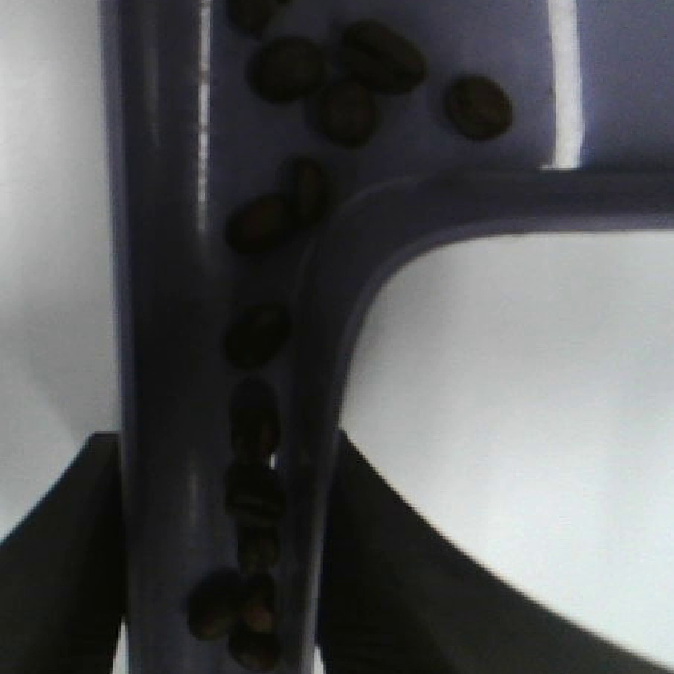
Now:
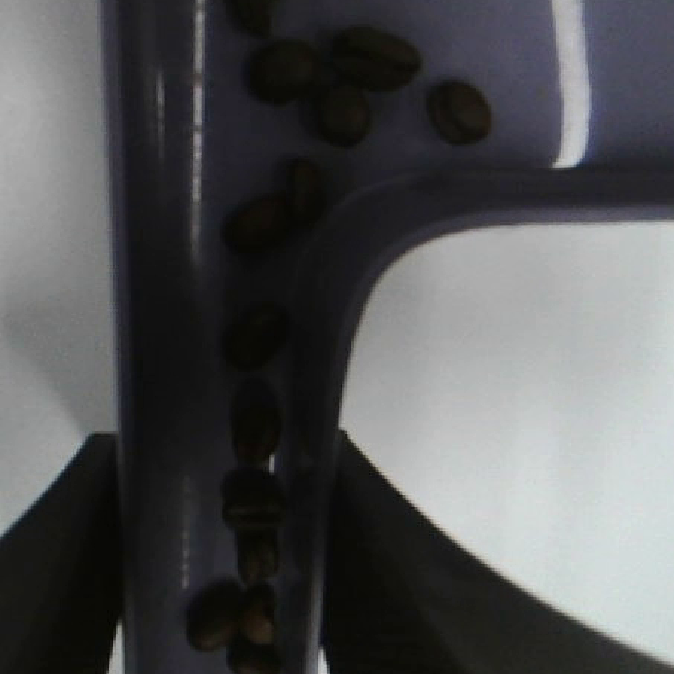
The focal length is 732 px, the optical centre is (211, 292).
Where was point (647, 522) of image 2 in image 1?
out of view
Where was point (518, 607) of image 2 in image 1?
on the gripper
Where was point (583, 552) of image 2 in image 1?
out of view
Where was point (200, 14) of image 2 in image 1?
moved
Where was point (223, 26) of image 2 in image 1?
moved
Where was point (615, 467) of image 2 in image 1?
out of view
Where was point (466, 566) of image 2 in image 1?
on the gripper
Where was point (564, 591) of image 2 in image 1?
out of view
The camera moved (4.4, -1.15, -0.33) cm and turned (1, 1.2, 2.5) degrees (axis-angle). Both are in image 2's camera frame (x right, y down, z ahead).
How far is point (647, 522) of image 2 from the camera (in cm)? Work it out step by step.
Match in image 1: out of view, so can't triangulate
Depth: about 16.5 cm
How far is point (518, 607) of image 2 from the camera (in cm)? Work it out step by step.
Match in image 1: it moves with the camera, so can't triangulate
Depth: about 7.1 cm
